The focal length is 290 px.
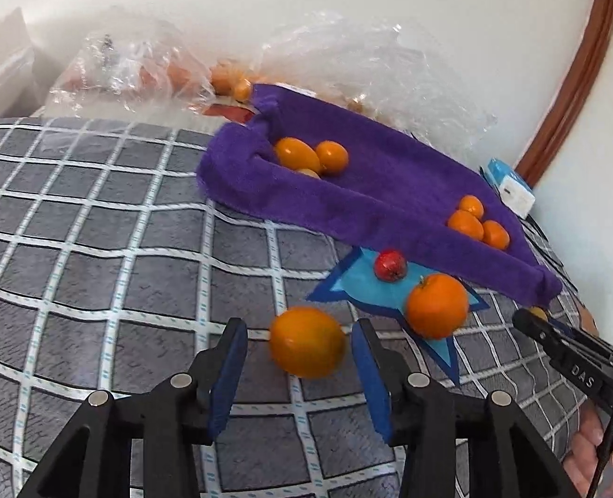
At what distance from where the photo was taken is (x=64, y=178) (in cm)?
14.8

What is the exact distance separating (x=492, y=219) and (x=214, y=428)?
399 mm

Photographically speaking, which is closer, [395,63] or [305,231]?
[305,231]

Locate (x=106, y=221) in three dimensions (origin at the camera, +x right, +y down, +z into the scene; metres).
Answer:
(-0.120, -0.017, 0.143)

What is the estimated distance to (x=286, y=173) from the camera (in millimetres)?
175

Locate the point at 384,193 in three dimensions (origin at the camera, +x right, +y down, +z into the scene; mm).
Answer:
(76, -54, 272)

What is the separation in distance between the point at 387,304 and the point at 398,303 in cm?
1.1

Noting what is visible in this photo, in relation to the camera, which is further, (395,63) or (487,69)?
(487,69)

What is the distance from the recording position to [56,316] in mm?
95

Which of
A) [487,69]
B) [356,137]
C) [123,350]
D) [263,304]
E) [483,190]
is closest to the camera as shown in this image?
[123,350]

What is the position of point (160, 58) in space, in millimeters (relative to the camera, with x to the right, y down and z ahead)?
(-153, -203, 229)

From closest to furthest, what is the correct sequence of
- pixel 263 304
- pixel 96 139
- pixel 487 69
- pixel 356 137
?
pixel 263 304
pixel 96 139
pixel 356 137
pixel 487 69

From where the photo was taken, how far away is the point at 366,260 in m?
0.202

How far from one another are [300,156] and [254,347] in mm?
149

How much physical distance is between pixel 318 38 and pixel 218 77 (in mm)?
153

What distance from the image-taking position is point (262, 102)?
25.4 centimetres

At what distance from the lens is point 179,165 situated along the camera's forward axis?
0.651 ft

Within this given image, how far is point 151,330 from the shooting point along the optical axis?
0.113 metres

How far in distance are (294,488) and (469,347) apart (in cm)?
15.7

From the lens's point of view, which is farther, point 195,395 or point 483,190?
point 483,190

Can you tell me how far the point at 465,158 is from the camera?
18.33 inches

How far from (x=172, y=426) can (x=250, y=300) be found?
0.093 m

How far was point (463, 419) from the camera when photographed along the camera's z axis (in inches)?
2.40
